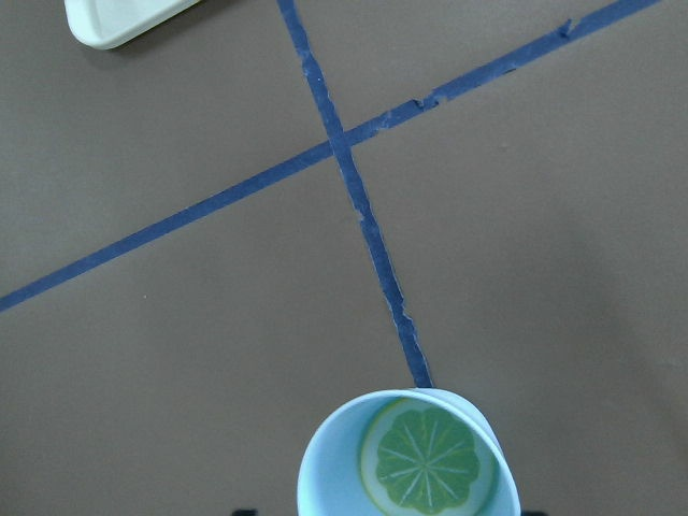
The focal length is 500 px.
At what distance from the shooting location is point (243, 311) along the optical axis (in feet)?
0.96

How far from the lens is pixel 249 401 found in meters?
0.28

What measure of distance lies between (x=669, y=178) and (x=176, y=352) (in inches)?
10.99

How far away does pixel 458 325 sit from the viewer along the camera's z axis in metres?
0.25

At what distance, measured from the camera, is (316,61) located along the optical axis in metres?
0.29

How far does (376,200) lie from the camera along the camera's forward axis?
0.897 feet

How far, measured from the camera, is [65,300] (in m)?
0.34

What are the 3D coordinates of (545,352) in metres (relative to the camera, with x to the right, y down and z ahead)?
(0.096, 0.046, 0.238)

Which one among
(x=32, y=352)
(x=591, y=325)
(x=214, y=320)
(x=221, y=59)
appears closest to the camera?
(x=591, y=325)

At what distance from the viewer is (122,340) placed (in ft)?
1.04

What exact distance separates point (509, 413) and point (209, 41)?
0.28m

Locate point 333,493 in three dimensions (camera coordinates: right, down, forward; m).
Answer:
(-0.005, 0.097, 0.203)

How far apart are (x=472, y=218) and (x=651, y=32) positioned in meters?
0.12

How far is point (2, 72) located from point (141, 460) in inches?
12.27

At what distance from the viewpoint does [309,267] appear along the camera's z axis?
0.28 meters

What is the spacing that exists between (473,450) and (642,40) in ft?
0.70

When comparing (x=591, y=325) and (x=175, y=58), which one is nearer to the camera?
(x=591, y=325)

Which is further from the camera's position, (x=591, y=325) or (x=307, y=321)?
(x=307, y=321)

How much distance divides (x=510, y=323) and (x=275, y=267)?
132 millimetres

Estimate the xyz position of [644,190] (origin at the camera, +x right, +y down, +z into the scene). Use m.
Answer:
(0.140, -0.031, 0.232)

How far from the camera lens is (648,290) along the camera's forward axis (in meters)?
0.23

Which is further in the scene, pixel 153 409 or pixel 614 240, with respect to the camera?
pixel 153 409

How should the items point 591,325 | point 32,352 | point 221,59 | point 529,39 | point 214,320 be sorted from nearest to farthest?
point 591,325, point 529,39, point 214,320, point 221,59, point 32,352
